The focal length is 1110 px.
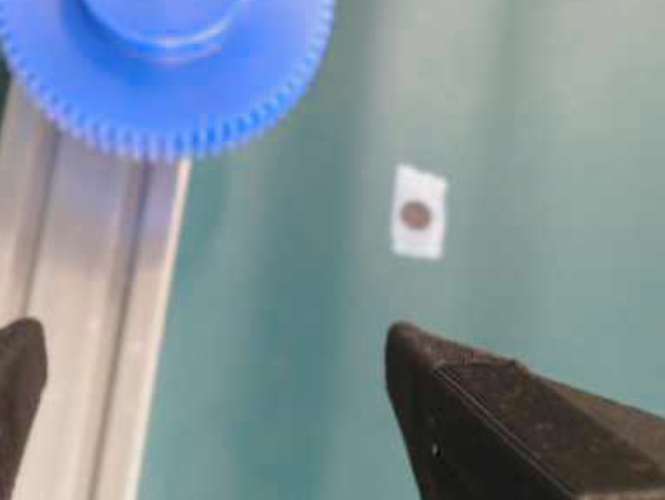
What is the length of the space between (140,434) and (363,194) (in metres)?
0.115

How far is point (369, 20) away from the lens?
0.415 meters

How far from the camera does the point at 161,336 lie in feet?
1.151

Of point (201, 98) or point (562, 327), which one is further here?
point (562, 327)

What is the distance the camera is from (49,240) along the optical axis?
347mm

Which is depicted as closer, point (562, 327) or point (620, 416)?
point (620, 416)

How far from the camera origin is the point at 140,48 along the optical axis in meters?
0.301

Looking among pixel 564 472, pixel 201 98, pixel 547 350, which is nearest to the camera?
pixel 564 472

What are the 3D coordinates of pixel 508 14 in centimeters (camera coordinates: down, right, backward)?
(-8.8, 6.6, -42.7)

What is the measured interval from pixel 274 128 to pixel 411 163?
4.9 cm

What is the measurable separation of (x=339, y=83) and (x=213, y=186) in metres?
0.063

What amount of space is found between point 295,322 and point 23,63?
0.392 ft

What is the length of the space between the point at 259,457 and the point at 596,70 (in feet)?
0.645

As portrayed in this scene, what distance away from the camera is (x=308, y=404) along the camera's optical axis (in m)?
0.351

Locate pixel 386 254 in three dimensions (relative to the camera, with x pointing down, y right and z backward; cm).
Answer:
(0.2, 1.8, -37.8)

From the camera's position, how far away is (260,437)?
0.343m

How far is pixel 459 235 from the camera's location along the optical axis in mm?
386

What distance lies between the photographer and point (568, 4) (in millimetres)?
434

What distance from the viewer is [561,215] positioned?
1.301 ft

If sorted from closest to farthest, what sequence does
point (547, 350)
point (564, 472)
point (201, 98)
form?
point (564, 472)
point (201, 98)
point (547, 350)

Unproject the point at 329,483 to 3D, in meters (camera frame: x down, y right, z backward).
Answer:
(0.072, -0.001, -0.342)

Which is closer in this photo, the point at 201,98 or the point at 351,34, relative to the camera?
the point at 201,98

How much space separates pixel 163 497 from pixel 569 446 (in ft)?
0.814
